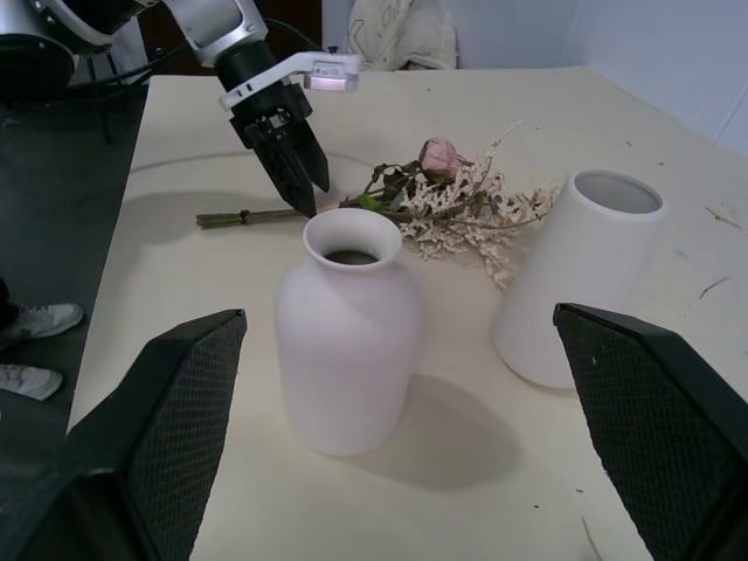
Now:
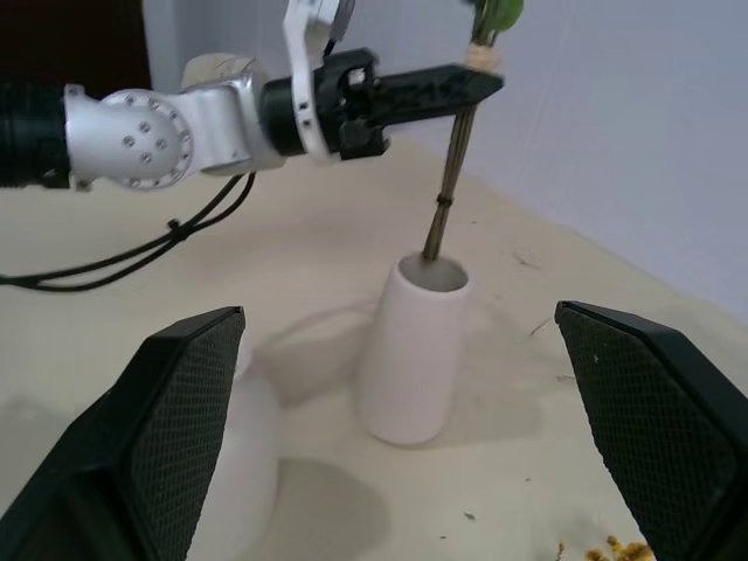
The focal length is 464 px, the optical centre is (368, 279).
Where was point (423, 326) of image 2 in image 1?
[595, 250]
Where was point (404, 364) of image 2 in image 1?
[563, 292]
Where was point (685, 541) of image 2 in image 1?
on the gripper
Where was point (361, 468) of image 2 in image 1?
[494, 397]
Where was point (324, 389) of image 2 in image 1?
[464, 313]
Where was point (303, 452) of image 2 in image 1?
[434, 369]
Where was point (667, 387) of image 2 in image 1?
on the gripper
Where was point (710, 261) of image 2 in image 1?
out of view
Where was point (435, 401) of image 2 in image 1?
hidden
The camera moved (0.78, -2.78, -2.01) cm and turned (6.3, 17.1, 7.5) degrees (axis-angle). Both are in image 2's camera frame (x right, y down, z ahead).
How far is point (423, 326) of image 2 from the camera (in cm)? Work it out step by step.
Same point in image 1: (595, 250)
Lens distortion: small
With the camera's turn undone = (595, 250) rotated by (-6.3, -17.1, -7.5) degrees = (439, 284)
Parallax in y = 284 - 326 = -42 px
Pixels from centre = 284 - 279 = 5 px
Depth = (focal length * move down - pixels from centre * move ahead) / parallax = (464 * (-2.78) - 5 * (-2.01)) / (-42) = (-1289.92 - (-10.05)) / (-42) = -1279.87 / (-42) = 30.5 cm
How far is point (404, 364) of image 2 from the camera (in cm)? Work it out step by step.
Same point in image 1: (563, 292)
Lens distortion: small
With the camera's turn undone = (563, 292) rotated by (-6.3, -17.1, -7.5) degrees = (418, 326)
Parallax in y = 326 - 364 = -38 px
Pixels from centre = 326 - 279 = 47 px
Depth = (focal length * move down - pixels from centre * move ahead) / parallax = (464 * (-2.78) - 47 * (-2.01)) / (-38) = (-1289.92 - (-94.47)) / (-38) = -1195.45 / (-38) = 31.5 cm
